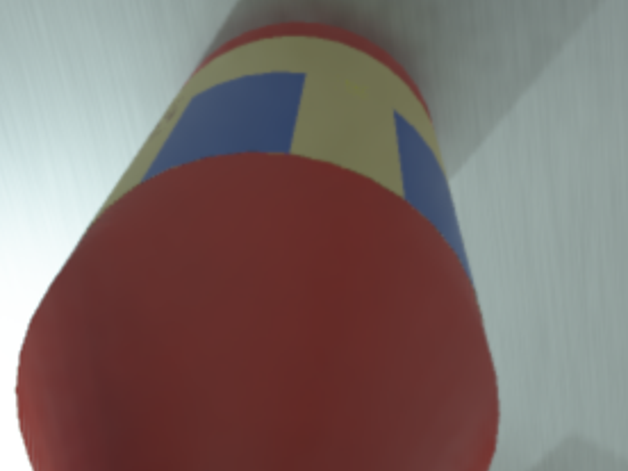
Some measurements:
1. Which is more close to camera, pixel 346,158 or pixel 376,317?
Pixel 376,317
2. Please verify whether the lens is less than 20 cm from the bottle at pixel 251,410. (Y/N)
Y
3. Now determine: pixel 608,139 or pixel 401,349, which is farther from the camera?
Pixel 608,139
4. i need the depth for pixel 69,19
19.5 cm
